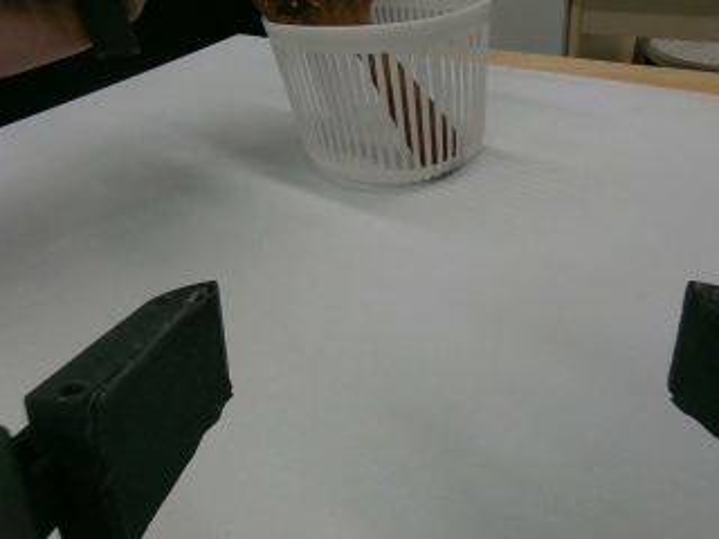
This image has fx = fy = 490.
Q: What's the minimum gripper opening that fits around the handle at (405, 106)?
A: 22 mm
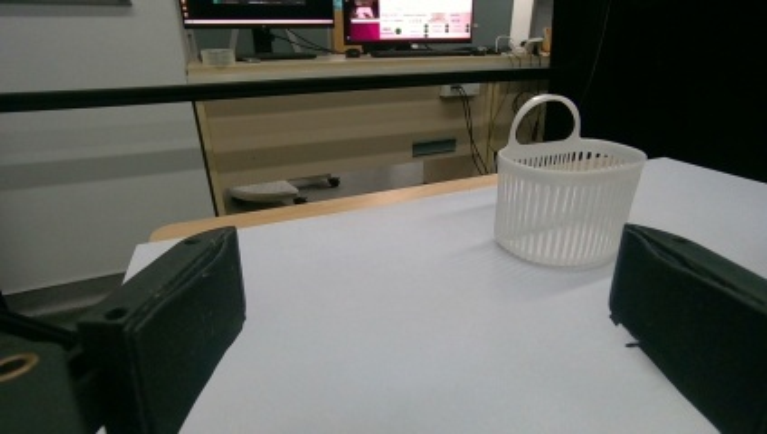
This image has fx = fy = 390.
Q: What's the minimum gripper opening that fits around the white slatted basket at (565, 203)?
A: 125 mm
